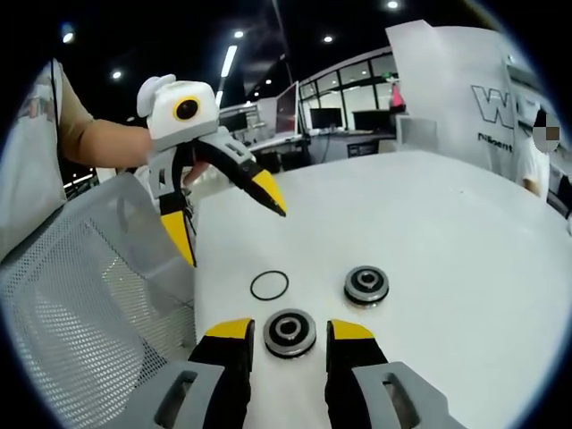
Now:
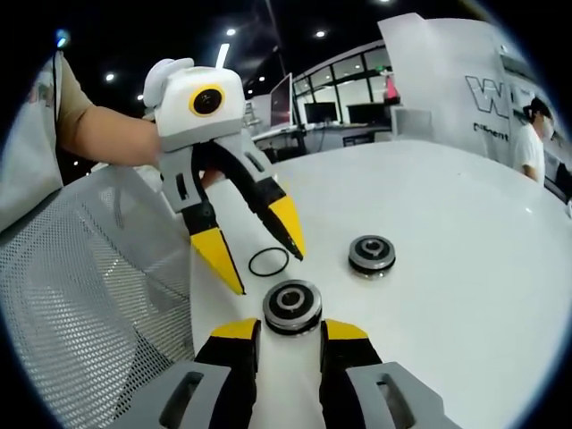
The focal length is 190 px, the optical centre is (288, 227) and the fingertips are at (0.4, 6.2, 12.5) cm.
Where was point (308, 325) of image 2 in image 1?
[304, 350]
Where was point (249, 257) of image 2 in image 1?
[251, 280]
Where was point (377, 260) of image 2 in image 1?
[371, 293]
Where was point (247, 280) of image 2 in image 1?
[248, 302]
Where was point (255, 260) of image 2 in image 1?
[256, 283]
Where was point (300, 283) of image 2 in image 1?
[297, 313]
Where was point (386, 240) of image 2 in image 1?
[381, 272]
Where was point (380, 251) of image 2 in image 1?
[374, 284]
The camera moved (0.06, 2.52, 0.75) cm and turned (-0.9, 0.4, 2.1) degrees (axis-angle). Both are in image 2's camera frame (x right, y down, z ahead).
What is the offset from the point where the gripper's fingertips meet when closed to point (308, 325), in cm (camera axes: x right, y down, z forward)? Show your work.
Same point in image 1: (304, 350)
Lens distortion: too large to triangulate
Depth ≈ 11.2 cm
Right of the camera ≈ 1.3 cm
Down from the camera ≈ 6.4 cm
Offset = (right, down, depth) - fingertips = (1.3, 6.4, 11.2) - (0.4, 6.2, 12.5) = (0.9, 0.2, -1.3) cm
If I closed now, would that point be between the fingertips? yes
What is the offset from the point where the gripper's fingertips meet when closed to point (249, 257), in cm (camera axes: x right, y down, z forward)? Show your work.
Same point in image 1: (251, 280)
Lens distortion: too large to triangulate
Depth ≈ 20.4 cm
Right of the camera ≈ -4.3 cm
Down from the camera ≈ 3.4 cm
Offset = (right, down, depth) - fingertips = (-4.3, 3.4, 20.4) - (0.4, 6.2, 12.5) = (-4.7, -2.8, 7.9) cm
If I closed now, would that point be between the fingertips? no
